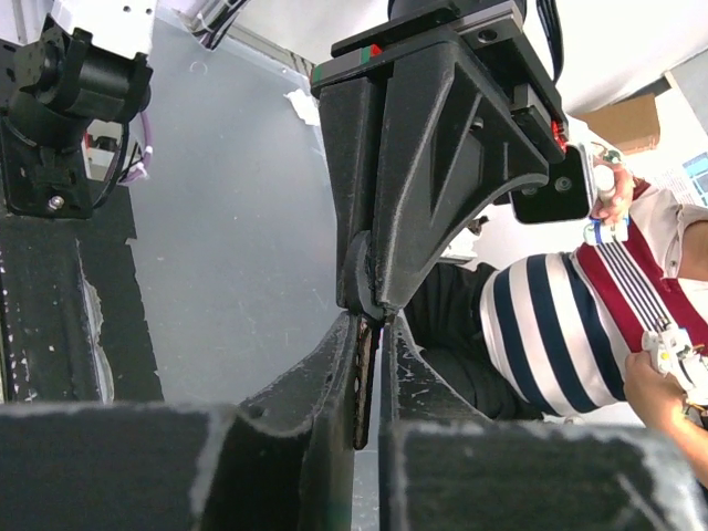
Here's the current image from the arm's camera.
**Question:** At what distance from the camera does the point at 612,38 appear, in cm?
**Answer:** around 147.6 cm

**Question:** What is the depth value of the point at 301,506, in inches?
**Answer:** around 2.2 in

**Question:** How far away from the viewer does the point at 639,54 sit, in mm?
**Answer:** around 1616 mm

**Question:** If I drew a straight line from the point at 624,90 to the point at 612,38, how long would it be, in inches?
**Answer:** around 17.4 in

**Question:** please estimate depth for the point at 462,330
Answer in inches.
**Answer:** around 40.3 in

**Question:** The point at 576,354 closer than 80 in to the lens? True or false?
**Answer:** true

